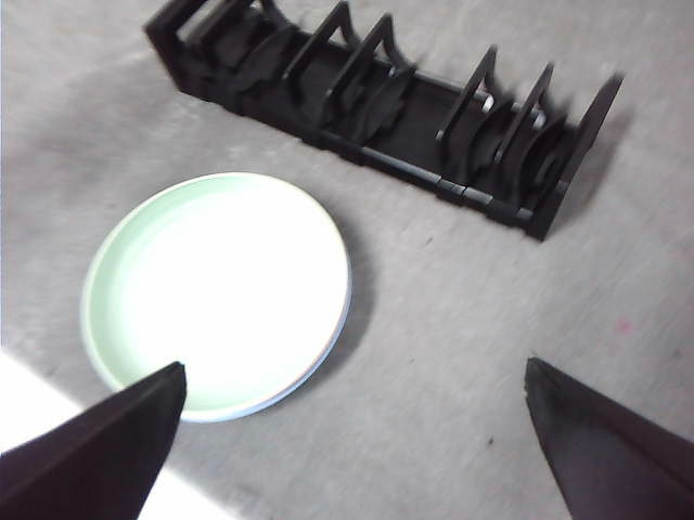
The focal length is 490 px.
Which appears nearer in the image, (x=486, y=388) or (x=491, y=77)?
(x=486, y=388)

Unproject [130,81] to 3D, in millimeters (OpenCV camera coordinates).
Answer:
(-247, -194, 540)

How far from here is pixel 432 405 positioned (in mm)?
354

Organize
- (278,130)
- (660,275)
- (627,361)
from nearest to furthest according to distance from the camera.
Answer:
(627,361) < (660,275) < (278,130)

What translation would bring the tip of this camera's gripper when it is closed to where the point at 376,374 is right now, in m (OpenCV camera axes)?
(0.015, 0.058, 0.246)

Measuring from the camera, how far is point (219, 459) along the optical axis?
1.160ft

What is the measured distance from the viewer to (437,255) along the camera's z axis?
408mm

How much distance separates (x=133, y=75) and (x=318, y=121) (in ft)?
0.799

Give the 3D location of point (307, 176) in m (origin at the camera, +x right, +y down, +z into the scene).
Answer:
(-0.045, -0.078, 0.459)

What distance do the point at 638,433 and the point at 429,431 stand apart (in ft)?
0.910

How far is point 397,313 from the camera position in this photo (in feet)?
1.275

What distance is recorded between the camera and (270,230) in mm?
420

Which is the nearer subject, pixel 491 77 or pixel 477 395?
pixel 477 395

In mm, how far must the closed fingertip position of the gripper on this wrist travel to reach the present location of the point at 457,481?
248

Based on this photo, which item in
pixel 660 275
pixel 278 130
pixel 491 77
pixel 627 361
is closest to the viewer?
pixel 627 361

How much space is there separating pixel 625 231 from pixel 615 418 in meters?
0.356

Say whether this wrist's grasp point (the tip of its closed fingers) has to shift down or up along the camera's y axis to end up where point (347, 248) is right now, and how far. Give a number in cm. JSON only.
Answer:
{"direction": "up", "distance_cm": 3.8}

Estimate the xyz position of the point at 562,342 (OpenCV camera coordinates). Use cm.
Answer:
(15.3, 6.3, 36.4)

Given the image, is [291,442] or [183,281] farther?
[183,281]

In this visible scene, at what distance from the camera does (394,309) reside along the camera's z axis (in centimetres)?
39.0

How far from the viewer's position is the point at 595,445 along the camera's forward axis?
0.092m

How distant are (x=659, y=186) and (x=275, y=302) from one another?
1.097ft

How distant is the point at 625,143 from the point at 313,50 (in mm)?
290

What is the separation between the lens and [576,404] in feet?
0.317

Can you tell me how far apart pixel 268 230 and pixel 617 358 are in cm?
28.9

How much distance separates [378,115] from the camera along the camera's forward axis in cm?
46.0

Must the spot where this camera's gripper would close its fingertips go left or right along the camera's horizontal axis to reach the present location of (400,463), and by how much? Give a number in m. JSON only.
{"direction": "right", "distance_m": 0.030}
